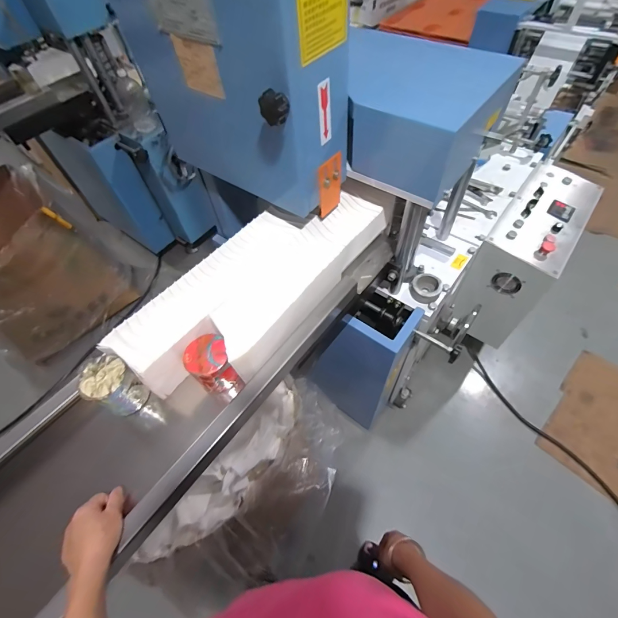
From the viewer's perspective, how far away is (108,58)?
135.4 centimetres

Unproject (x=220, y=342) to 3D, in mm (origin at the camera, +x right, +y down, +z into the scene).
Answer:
(-161, 60, 598)

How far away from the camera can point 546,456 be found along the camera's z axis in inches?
49.41

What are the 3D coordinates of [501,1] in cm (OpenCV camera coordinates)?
(114.3, -183.0, 196.5)

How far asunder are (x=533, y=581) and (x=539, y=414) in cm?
58.2

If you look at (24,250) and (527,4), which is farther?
(527,4)

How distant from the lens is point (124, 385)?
0.57 meters

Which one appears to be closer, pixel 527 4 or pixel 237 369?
pixel 237 369

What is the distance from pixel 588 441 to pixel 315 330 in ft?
4.45

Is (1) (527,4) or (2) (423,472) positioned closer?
(2) (423,472)

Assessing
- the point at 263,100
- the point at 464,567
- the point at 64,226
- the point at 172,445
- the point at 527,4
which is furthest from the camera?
the point at 527,4

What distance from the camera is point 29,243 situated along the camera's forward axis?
49.11 inches

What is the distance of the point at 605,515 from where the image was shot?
1136 millimetres

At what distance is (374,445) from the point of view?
4.495ft

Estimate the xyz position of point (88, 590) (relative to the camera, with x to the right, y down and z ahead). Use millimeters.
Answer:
(-274, 350, 411)

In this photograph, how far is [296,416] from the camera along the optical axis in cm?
81.2

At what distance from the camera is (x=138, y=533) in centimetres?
49.0

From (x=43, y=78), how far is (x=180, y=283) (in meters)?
1.29

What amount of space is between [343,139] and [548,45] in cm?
221.7

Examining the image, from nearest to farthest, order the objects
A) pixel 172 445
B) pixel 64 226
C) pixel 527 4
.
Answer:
1. pixel 172 445
2. pixel 64 226
3. pixel 527 4

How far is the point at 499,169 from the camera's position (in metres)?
1.20

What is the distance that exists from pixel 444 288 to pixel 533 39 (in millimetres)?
2128

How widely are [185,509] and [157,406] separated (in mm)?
258
